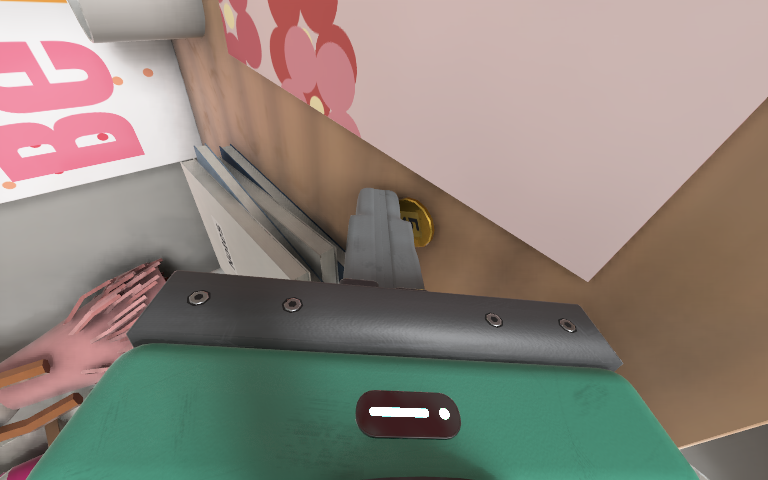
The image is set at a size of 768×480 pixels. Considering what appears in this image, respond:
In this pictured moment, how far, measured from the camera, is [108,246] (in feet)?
1.425

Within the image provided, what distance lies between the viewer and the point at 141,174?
411 millimetres

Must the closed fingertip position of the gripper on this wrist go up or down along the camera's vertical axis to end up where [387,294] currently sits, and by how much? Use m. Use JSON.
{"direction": "down", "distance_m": 0.033}

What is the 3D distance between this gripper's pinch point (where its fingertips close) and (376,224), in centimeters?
3.6

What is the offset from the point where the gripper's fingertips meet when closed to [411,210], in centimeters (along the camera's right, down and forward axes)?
(1.8, 0.4, -1.0)

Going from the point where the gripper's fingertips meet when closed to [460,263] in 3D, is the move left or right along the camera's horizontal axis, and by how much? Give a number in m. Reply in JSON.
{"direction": "right", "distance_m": 0.042}

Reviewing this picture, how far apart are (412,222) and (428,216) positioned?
0.012 metres

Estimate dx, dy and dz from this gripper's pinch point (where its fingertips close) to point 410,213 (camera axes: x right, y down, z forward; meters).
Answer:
(0.018, 0.005, -0.009)

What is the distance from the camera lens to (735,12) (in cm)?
6.1

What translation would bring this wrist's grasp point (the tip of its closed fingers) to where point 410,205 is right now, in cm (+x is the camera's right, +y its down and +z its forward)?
(1.8, 0.1, -1.1)

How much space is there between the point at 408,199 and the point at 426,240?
23 mm

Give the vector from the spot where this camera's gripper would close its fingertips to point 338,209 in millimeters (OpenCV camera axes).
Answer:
(-28, -3, 49)

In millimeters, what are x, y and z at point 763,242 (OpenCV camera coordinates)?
(92, 1, 72)

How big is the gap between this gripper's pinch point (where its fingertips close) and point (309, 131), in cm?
7.7

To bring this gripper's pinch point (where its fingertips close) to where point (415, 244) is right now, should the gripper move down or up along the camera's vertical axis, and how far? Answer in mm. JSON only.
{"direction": "down", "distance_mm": 21}

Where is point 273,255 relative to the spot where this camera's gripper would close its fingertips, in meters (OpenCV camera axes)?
(-0.073, 0.030, 0.047)

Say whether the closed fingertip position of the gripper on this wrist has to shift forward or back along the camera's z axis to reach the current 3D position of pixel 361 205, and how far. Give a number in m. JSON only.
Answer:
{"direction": "back", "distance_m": 0.022}

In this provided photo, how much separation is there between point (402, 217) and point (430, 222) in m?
0.018

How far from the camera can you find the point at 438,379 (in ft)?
0.198

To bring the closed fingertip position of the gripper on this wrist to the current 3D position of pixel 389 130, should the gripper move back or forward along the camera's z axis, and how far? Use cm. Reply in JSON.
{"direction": "back", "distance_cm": 2.0}
